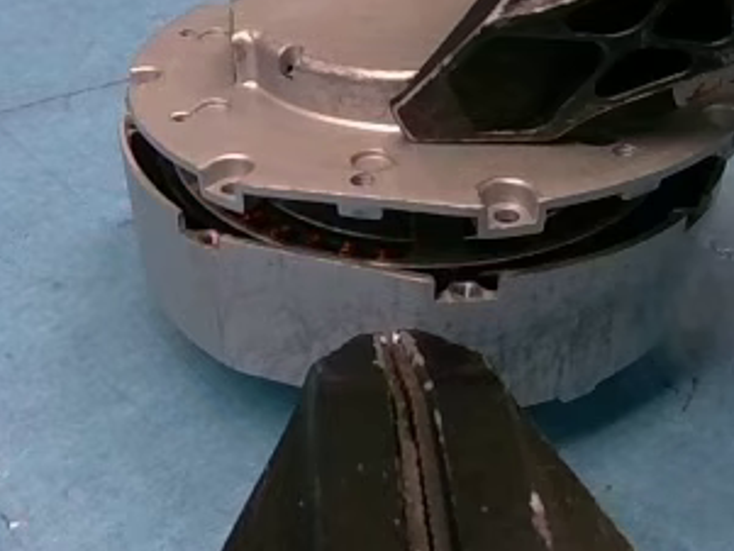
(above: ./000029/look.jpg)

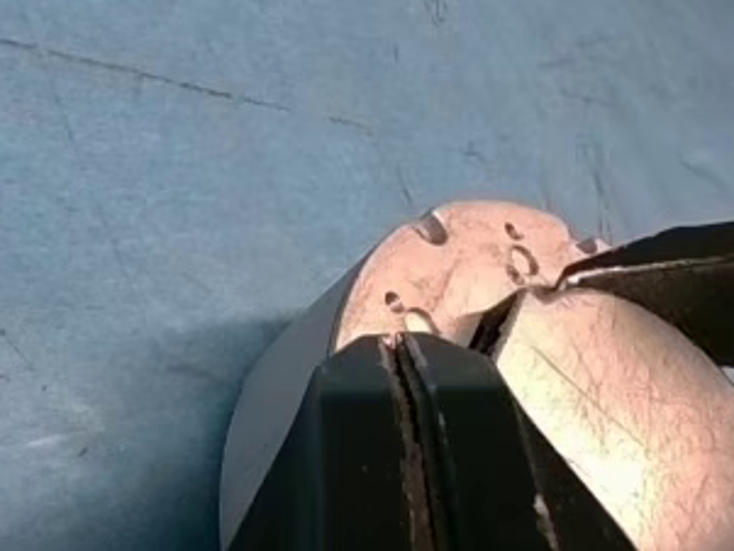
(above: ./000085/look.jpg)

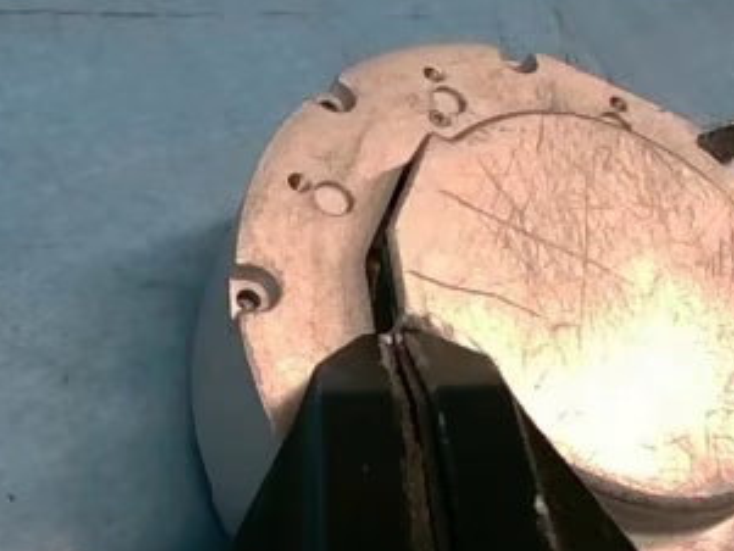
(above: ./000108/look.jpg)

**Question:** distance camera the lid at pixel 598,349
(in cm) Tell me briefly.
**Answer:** I'd estimate 11.3cm.

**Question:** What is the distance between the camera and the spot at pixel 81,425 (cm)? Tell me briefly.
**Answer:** Roughly 12.6cm from the viewpoint.

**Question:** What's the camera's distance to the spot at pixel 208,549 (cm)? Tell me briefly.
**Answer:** Its depth is about 12.6cm.

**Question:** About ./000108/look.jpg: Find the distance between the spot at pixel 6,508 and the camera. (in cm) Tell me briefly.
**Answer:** Its depth is about 11.5cm.

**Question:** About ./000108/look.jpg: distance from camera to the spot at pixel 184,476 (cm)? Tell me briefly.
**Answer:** 12.9cm or so.

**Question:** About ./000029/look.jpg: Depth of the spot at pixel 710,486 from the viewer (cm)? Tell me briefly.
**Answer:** Estimated at 13.4cm.

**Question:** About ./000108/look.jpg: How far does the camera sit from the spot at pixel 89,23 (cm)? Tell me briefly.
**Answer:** Roughly 16.4cm.

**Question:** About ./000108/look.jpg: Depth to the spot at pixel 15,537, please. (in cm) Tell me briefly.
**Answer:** Roughly 11.4cm from the viewpoint.

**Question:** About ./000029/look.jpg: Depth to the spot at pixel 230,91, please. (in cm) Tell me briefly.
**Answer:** 12.8cm or so.

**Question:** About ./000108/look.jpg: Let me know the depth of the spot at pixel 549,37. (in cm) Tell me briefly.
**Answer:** It's about 23.7cm away.

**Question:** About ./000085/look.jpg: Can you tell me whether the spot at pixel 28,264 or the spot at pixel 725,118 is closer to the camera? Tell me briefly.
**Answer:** It's the spot at pixel 28,264.

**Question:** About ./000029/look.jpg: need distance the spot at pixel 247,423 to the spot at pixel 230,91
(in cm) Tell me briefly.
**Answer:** Around 5.0cm, point to point.

